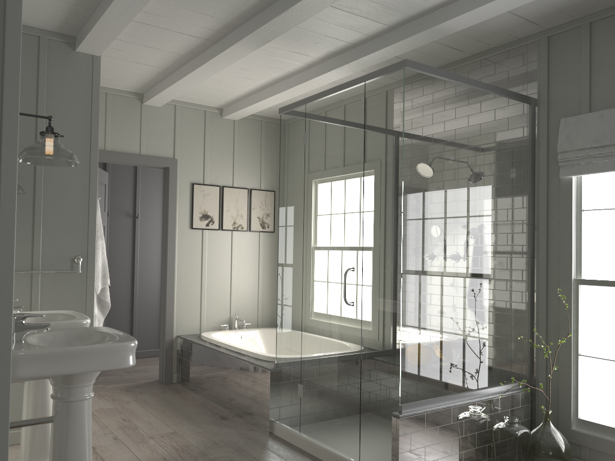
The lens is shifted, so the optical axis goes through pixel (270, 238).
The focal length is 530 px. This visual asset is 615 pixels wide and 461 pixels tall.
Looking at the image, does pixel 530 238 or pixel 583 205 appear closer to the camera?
pixel 583 205

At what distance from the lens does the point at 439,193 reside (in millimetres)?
3022

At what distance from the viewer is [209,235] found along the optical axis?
17.8 feet

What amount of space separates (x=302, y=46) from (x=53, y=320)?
252 cm

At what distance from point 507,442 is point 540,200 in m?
1.52

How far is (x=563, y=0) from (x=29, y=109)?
3.38 m

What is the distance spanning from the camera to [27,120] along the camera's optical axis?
3.56 m

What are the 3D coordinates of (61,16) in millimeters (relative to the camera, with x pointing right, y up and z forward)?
(-1335, 1424, 3397)

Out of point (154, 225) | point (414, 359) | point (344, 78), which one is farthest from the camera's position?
point (154, 225)

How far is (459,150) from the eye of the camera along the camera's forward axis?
3.12 metres

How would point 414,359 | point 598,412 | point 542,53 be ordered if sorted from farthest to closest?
point 542,53 > point 598,412 > point 414,359

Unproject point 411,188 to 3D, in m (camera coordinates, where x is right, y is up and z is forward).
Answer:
(0.77, 0.27, 2.90)

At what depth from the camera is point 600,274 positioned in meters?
3.18

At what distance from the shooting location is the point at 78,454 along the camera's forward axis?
2351 millimetres

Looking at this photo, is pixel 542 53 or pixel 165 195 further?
pixel 165 195

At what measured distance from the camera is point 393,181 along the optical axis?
293 centimetres

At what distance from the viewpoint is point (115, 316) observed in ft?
20.4

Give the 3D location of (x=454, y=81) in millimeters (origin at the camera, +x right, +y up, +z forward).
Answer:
(1076, 917, 3101)

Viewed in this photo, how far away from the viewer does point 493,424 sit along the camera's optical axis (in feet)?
10.5

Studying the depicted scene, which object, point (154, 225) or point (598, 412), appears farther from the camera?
point (154, 225)

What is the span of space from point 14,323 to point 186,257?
9.93 feet

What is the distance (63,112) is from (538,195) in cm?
325

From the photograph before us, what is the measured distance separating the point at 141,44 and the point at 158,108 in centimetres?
132
